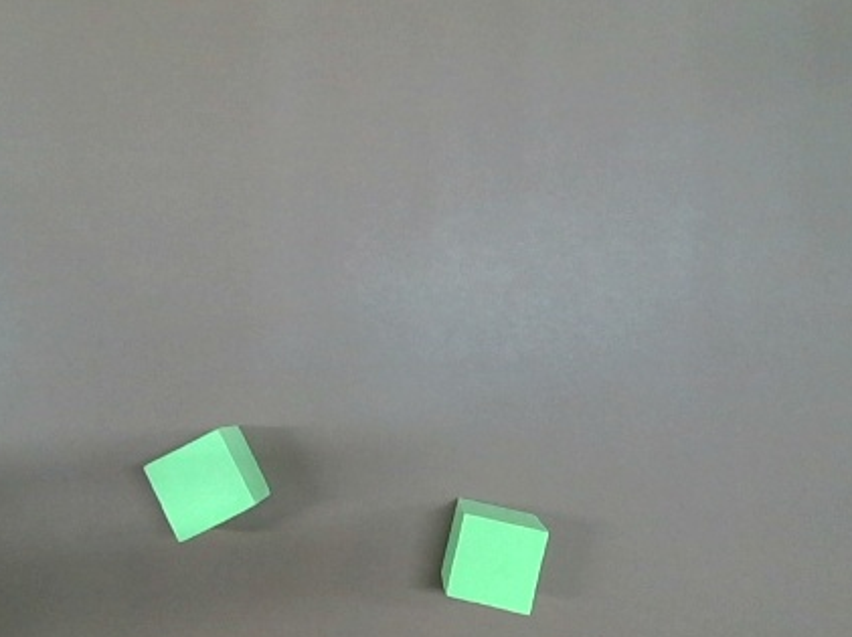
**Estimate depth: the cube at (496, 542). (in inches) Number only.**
21.3

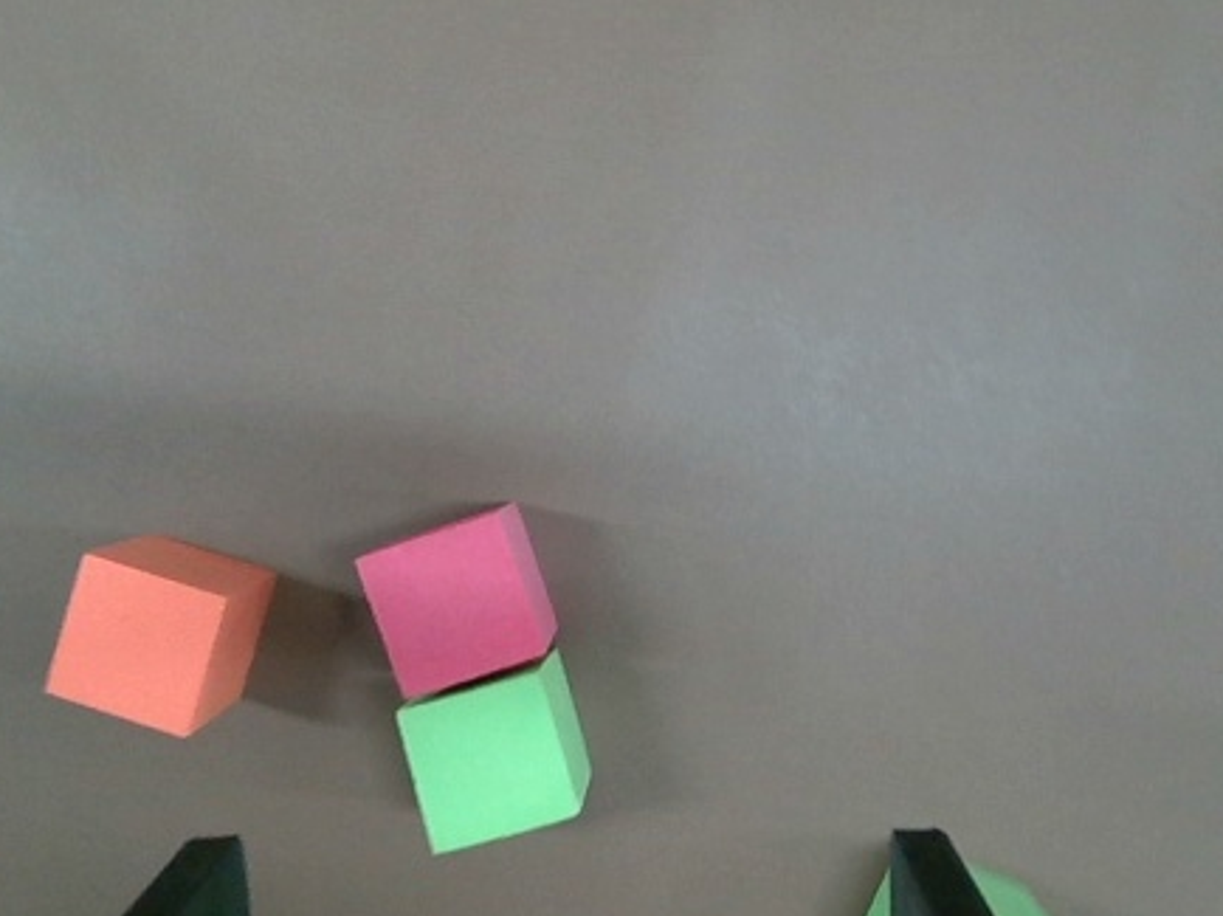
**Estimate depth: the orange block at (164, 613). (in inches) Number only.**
16.7

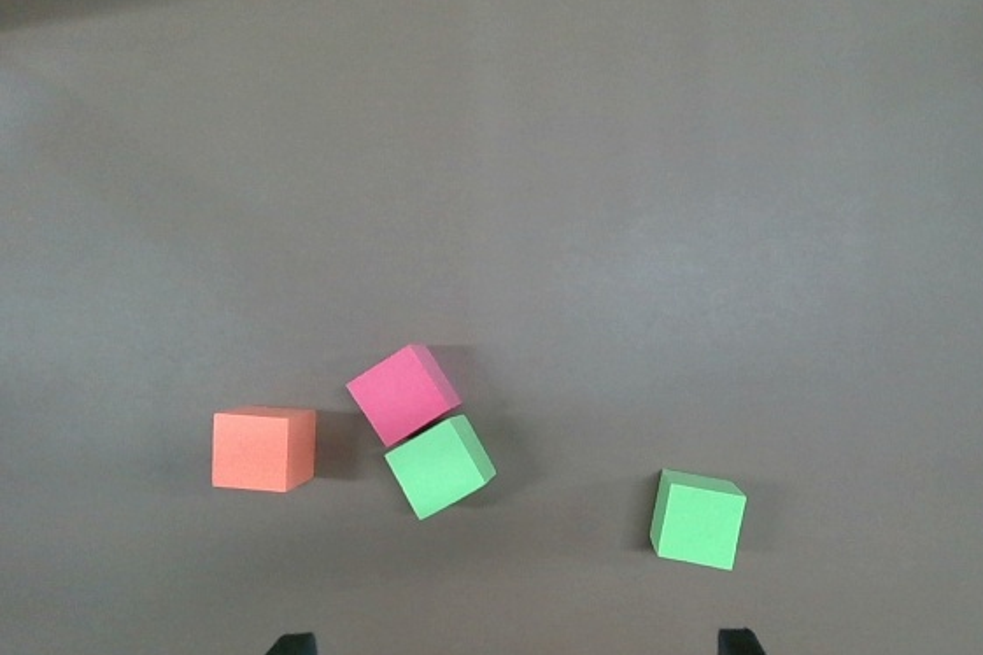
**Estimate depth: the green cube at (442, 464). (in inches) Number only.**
20.6

